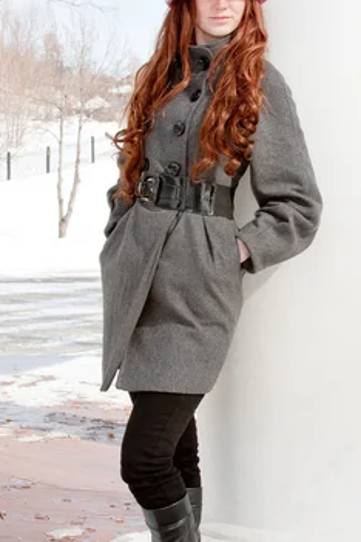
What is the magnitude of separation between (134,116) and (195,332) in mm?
531

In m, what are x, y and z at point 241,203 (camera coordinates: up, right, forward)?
(0.16, 0.14, 3.02)

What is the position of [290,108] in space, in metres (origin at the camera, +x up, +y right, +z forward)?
(0.37, 0.25, 2.88)

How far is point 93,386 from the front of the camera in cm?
883

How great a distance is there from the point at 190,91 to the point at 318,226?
43cm

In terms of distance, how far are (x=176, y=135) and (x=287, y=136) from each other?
253mm

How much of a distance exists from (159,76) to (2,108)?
51909 mm

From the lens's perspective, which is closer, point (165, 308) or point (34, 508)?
point (165, 308)

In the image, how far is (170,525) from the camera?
287 cm

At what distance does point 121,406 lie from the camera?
26.1ft

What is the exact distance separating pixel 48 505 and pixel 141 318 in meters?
2.53

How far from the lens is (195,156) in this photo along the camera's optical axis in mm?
2870

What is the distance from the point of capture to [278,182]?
2.85m

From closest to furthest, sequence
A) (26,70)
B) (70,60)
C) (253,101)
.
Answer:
(253,101) < (70,60) < (26,70)

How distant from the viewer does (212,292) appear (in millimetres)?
2823

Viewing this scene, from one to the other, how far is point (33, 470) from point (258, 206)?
3282 mm

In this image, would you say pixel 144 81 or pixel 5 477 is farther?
pixel 5 477

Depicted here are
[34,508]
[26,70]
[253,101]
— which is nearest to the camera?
[253,101]

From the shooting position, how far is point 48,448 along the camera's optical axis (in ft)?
21.5

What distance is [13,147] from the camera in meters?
55.1

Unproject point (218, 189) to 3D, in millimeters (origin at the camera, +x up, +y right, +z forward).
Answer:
(187, 86, 2904)

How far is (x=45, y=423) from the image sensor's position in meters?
7.33
